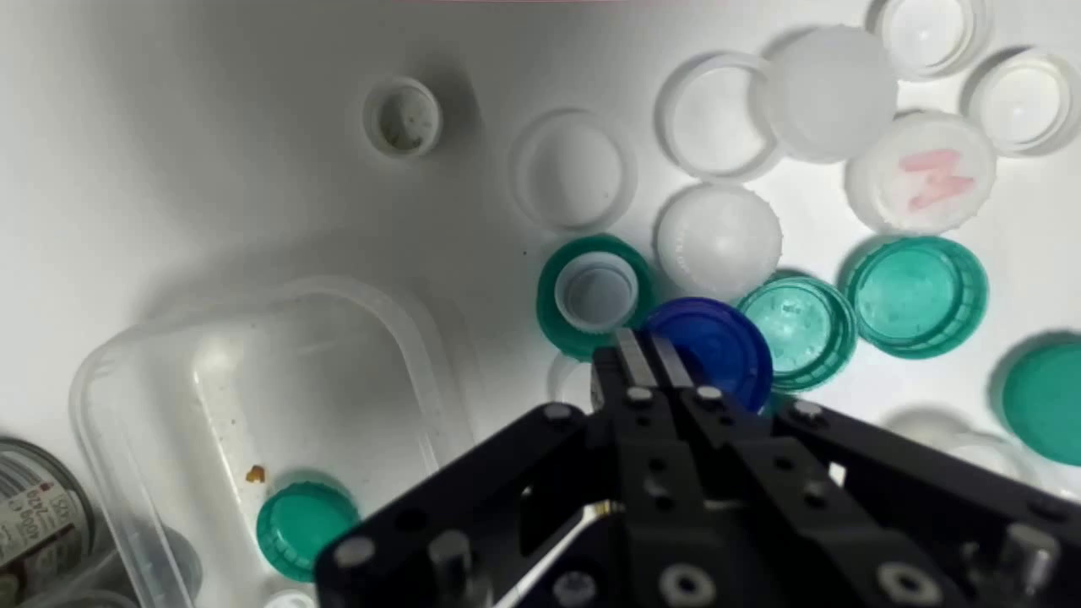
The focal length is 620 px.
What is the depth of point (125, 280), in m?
0.240
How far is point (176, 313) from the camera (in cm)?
24.1
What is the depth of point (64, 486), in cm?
25.2
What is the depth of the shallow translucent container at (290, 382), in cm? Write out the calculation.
True size: about 13.5 cm
Opposite edges: (100, 495), (459, 389)
Size in pixels = sqrt((459 - 100)^2 + (495 - 389)^2) = 374 px
Distance = focal length * true size / size in pixels = 620 * 13.5 / 374 = 22.4 cm
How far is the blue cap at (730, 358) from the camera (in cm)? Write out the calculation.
True size: about 3.7 cm
Opposite edges: (672, 301), (768, 395)
Size in pixels = sqrt((768 - 672)^2 + (395 - 301)^2) = 134 px
Distance = focal length * true size / size in pixels = 620 * 3.7 / 134 = 17.1 cm
